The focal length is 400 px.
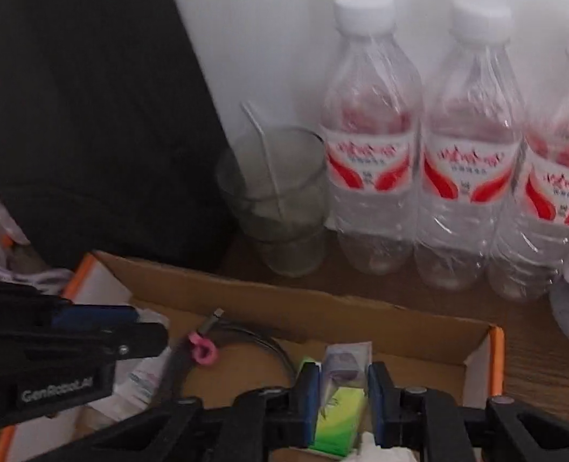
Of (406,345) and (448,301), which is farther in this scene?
(448,301)

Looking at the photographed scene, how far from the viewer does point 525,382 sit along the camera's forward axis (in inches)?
9.73

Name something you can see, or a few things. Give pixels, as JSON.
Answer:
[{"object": "small clear packet", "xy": [345, 364]}]

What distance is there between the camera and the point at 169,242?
30.8 cm

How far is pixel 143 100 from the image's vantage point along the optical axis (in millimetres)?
254

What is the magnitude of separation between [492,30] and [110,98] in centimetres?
22.1

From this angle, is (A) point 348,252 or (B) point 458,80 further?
(A) point 348,252

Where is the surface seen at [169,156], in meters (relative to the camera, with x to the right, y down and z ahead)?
(-0.087, -0.057, 0.292)

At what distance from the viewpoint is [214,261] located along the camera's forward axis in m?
0.38

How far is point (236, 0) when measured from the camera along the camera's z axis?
0.25 m

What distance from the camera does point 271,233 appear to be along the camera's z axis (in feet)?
1.01

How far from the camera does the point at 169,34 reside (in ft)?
0.85

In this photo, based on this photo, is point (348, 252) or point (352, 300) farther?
point (348, 252)

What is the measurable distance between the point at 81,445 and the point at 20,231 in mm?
528

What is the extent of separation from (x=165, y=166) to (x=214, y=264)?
4.73 inches

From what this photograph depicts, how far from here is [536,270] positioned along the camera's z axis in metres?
0.25

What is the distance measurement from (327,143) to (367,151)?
0.03 meters

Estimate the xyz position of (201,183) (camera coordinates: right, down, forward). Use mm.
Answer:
(-71, -41, 337)
